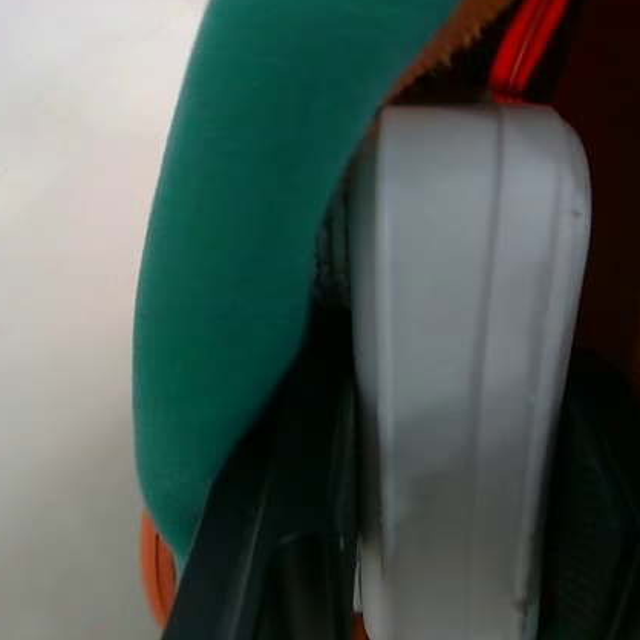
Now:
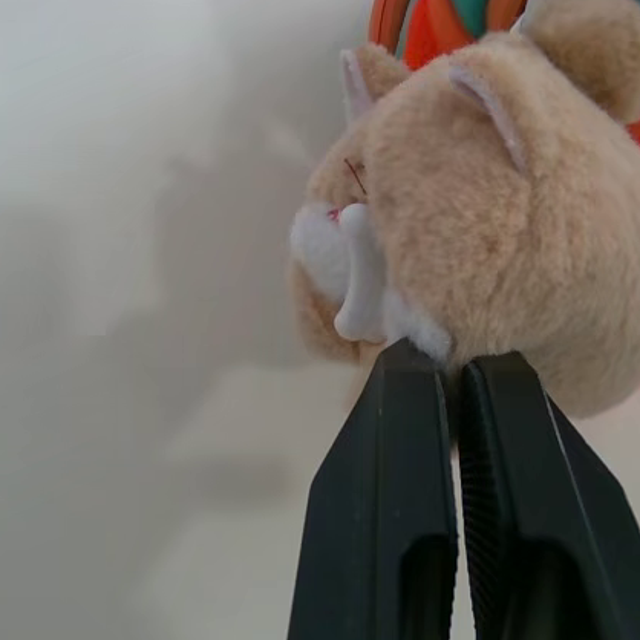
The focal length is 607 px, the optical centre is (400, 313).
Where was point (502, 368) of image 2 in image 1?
on the gripper
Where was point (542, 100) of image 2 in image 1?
moved
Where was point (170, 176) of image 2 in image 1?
out of view
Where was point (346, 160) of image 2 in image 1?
moved
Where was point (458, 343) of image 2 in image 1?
moved
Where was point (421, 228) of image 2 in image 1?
moved
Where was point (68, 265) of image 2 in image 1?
out of view
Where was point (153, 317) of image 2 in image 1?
out of view
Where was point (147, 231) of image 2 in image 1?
out of view
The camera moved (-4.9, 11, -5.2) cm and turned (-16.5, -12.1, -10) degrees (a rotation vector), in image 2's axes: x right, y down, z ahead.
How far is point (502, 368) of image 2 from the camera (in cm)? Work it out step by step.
In image 1: it moves with the camera, so can't triangulate
Depth ≈ 8.2 cm
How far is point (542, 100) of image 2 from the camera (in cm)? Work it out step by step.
In image 1: it moved, so can't triangulate
Depth ≈ 9.1 cm
